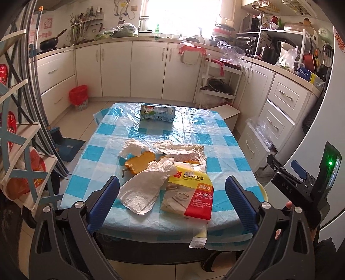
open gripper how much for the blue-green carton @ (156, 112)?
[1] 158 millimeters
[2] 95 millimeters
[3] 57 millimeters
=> 3
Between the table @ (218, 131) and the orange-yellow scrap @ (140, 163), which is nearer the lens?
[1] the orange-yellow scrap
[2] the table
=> 1
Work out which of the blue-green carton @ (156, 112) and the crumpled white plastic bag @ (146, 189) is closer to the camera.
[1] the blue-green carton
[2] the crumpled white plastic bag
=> 2
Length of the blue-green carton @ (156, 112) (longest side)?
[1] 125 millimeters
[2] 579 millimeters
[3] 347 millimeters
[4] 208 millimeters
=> 1
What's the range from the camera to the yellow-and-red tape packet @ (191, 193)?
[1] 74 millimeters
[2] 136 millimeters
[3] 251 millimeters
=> 3
